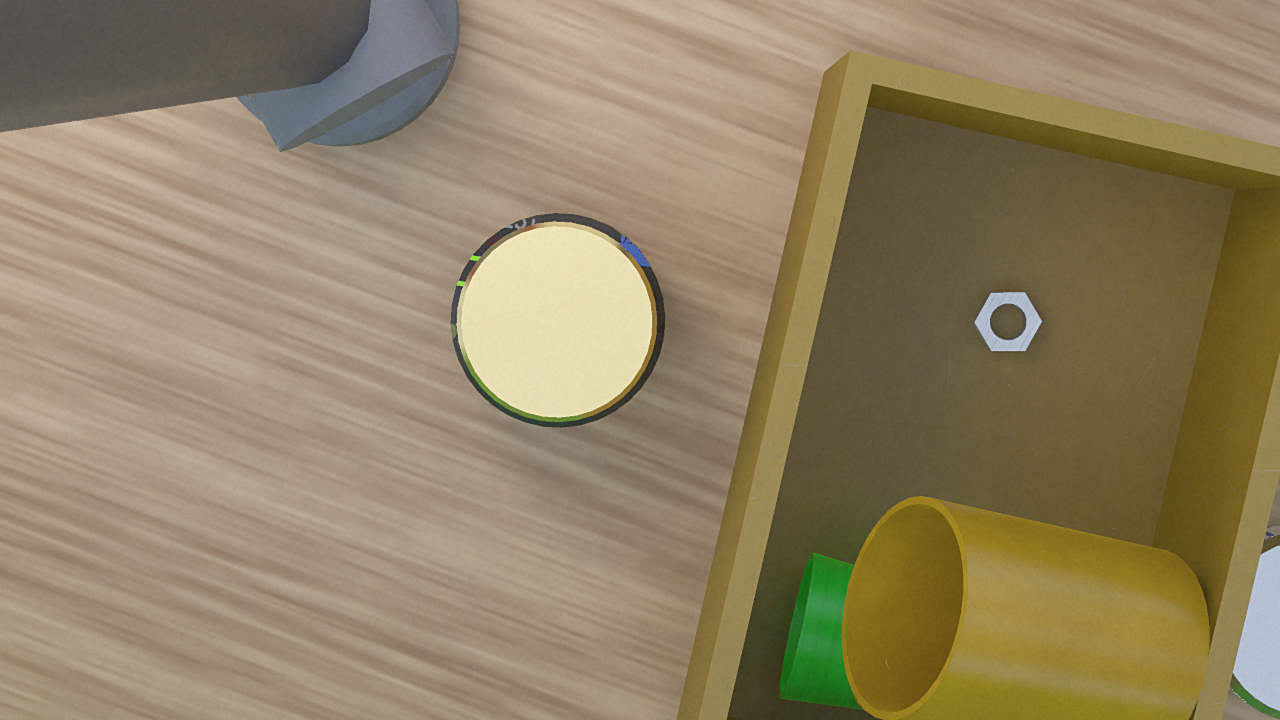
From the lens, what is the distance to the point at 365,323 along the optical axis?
136.2 centimetres

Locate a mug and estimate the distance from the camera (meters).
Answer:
(1018, 621), 1.158 meters

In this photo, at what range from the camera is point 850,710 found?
136.7 cm

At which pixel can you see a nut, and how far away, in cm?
(1026, 327), 134.6 cm

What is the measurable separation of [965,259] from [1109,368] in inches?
3.17

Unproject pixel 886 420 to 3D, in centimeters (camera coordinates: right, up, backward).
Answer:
(11.0, -2.7, -136.1)

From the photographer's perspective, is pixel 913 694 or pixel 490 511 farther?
pixel 490 511

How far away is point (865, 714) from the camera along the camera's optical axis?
136.7 centimetres

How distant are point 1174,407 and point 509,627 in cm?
31.2

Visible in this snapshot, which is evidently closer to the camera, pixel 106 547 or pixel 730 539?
pixel 730 539

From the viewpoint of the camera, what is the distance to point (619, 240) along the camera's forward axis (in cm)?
125.4

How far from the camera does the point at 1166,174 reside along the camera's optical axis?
1.356 metres

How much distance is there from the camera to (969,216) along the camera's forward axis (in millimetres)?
1357

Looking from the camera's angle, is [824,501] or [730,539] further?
[824,501]

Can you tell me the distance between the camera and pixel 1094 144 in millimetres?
1256

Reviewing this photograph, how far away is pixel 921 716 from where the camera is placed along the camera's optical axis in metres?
1.169

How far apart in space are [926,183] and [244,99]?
0.302 meters

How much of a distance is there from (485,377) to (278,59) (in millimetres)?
199

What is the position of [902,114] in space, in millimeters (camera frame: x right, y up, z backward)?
(116, 109, -1355)
